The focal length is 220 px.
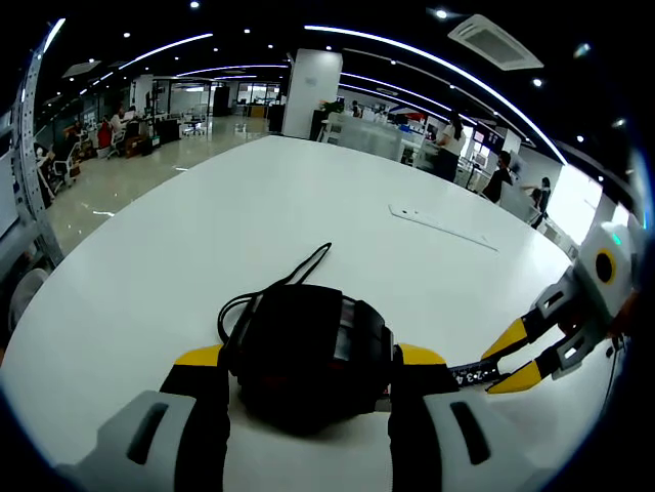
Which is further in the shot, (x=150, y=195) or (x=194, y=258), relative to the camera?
(x=150, y=195)

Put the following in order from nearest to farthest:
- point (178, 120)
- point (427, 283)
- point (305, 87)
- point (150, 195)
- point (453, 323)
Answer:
point (453, 323) < point (427, 283) < point (150, 195) < point (178, 120) < point (305, 87)

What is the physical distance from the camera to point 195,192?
32.0 cm

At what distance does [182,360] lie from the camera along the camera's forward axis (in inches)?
3.03

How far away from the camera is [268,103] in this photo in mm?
4977

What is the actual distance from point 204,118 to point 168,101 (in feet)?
4.00

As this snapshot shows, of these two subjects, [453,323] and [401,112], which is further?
[401,112]

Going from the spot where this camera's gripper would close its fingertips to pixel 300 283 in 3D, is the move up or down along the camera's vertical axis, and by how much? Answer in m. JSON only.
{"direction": "up", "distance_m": 0.027}

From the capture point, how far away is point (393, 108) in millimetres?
5055

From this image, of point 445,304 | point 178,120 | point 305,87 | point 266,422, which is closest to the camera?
point 266,422

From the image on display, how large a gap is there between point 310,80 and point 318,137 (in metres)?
2.75

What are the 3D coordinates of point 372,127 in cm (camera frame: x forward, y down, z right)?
(142.1, -93.2, 40.5)

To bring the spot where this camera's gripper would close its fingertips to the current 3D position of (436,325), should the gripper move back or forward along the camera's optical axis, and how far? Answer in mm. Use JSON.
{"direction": "forward", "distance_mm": 74}

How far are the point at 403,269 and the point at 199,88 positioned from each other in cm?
670.7

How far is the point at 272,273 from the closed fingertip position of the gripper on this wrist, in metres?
0.11

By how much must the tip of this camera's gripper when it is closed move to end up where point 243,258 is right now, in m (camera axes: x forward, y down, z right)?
(0.102, -0.050, -0.083)

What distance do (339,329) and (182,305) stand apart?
147 millimetres

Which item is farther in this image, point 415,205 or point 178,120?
point 178,120

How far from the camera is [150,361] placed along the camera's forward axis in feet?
0.36

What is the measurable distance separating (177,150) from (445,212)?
4.28 metres

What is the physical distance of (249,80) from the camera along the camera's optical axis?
4601 millimetres

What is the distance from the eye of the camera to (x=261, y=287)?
193mm

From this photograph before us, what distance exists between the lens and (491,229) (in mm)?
493

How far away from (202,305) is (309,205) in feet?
0.76

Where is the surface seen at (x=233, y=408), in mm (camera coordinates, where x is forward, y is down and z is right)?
(105, 102, -55)

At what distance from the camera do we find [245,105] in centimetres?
497.1

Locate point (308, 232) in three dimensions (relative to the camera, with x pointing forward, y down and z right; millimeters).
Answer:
(280, -24, -13)
